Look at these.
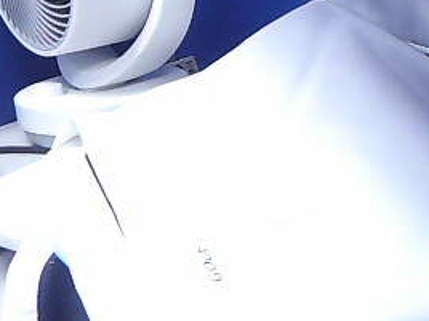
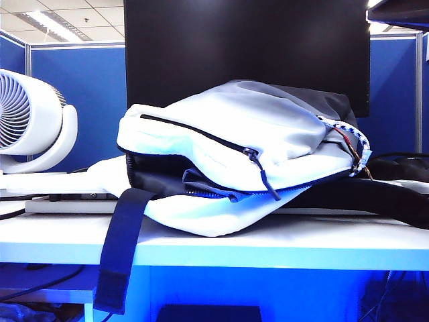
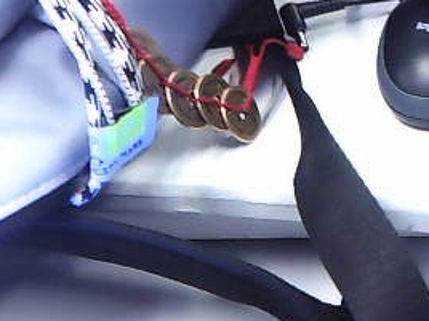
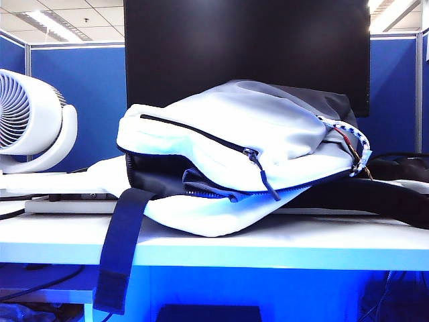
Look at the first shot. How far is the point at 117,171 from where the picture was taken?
37.8 centimeters
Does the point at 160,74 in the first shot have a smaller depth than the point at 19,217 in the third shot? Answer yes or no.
no
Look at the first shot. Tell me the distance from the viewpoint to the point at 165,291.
31.9 centimeters
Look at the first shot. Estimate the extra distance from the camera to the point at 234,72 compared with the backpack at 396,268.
13.4 centimeters
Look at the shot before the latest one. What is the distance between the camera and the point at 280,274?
32.0 centimeters
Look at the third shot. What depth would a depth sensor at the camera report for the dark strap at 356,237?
23.6 centimeters
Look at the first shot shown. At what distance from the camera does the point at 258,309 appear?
30.3 centimeters
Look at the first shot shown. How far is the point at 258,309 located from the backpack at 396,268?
5.9 centimeters
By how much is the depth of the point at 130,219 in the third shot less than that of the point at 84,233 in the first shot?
4.8 centimeters
